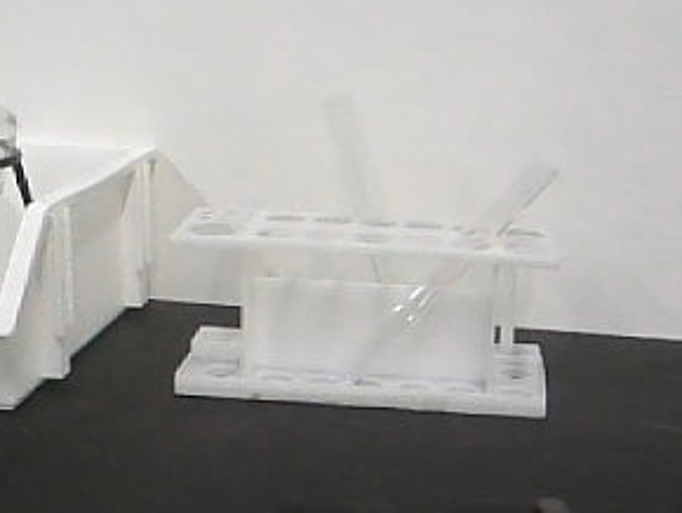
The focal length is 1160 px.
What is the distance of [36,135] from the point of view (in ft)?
2.766

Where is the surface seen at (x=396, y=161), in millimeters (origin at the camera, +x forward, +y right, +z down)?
(803, 38, -66)

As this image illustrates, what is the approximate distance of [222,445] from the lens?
62.1cm

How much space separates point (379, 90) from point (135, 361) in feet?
0.793

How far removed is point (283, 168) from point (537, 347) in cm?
21.8

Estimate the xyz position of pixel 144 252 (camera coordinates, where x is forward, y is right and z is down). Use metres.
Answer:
(0.826, -0.136, -0.002)

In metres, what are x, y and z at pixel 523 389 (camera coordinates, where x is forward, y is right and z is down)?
(0.676, 0.107, 0.078)

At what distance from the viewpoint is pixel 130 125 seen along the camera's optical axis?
2.718ft

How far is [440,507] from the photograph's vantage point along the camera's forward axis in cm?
56.1

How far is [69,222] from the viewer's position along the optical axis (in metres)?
0.683

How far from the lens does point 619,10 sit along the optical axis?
75.0cm

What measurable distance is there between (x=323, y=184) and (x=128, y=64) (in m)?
0.156

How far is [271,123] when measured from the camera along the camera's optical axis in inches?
31.90

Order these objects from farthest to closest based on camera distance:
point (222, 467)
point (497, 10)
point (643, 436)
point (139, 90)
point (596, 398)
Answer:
point (139, 90)
point (497, 10)
point (596, 398)
point (643, 436)
point (222, 467)

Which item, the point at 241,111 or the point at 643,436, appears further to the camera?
the point at 241,111

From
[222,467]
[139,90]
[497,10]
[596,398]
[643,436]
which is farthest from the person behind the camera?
[139,90]

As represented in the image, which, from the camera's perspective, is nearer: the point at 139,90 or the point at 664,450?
the point at 664,450

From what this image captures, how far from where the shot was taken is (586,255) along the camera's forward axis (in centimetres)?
79.7

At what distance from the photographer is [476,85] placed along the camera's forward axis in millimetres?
779

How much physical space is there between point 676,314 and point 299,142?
287mm

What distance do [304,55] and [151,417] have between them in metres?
0.278

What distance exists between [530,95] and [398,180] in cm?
10.7
